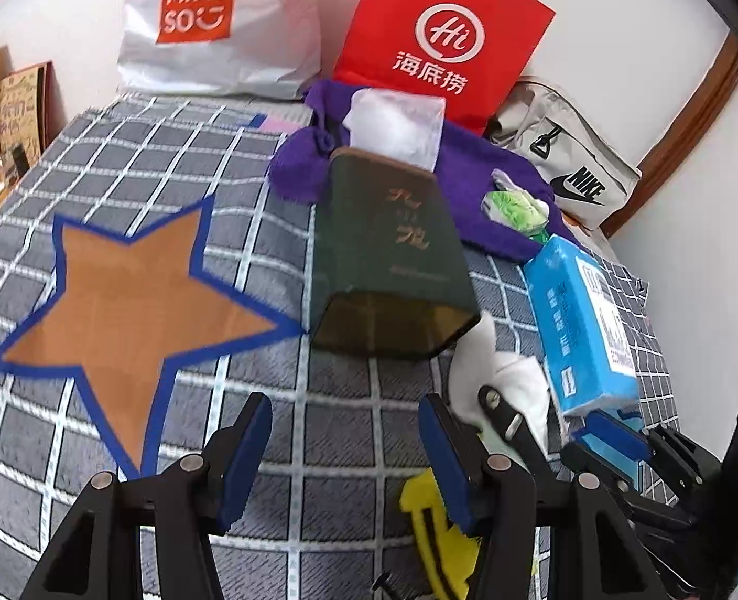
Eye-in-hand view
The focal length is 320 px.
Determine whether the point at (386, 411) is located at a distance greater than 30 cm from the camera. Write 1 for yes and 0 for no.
0

